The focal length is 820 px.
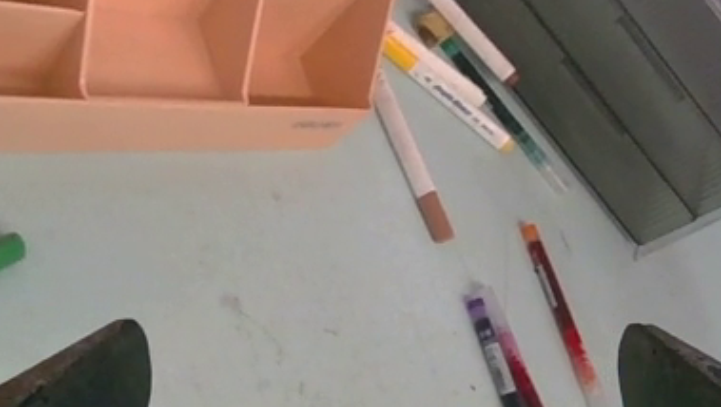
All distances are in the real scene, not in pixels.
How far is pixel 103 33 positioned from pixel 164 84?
1.38 inches

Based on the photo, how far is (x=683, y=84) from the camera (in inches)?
21.54

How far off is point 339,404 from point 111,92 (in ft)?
0.596

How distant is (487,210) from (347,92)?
0.139 metres

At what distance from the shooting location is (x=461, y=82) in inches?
22.44

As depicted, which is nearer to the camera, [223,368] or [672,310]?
[223,368]

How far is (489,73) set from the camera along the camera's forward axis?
605mm

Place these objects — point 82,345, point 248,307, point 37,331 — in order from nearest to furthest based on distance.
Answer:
point 82,345 < point 37,331 < point 248,307

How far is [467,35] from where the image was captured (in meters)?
0.586

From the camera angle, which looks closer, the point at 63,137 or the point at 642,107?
the point at 63,137

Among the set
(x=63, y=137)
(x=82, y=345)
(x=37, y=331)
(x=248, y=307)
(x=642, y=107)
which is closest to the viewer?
(x=82, y=345)

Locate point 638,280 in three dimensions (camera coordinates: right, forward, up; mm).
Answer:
(213, 617, -59)

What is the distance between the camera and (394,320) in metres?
0.448

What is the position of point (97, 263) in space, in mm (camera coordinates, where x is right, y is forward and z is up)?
(-113, 357, -26)

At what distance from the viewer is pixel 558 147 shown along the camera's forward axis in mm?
623

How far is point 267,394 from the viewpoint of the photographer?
377 millimetres

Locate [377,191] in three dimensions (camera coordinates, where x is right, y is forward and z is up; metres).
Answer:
(0.011, 0.486, 0.007)

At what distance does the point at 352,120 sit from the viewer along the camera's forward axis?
1.466 feet

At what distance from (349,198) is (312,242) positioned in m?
0.043

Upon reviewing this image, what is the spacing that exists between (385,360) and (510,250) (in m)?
0.148

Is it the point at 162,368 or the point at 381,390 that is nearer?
the point at 162,368

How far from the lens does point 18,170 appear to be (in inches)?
13.92
